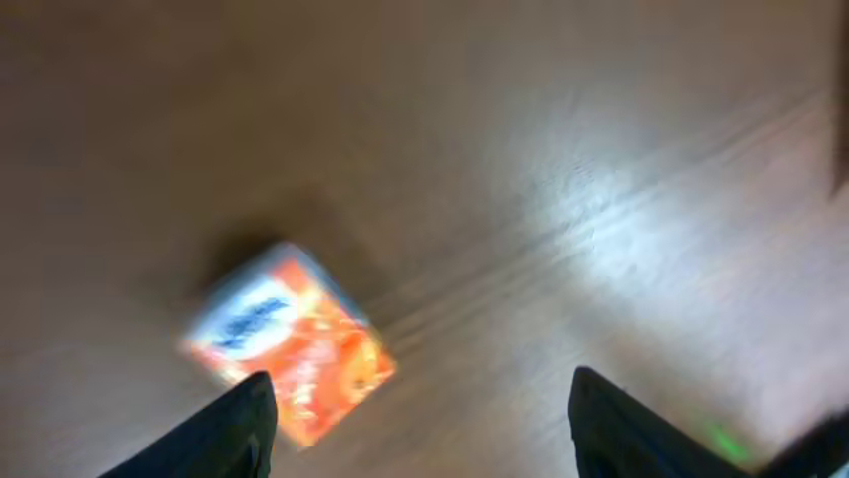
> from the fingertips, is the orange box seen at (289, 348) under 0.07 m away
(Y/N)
N
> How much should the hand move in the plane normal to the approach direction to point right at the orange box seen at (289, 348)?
0.055 m left and 0.046 m down
